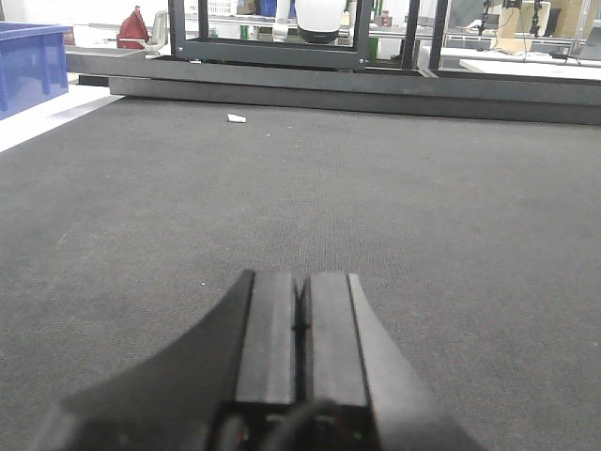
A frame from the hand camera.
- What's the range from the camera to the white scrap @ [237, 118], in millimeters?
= 869
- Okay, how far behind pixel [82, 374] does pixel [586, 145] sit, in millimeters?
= 545
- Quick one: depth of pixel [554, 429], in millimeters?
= 260
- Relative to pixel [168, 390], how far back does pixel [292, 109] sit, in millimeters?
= 920
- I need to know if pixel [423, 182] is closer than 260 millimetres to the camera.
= no
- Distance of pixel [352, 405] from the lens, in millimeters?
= 73
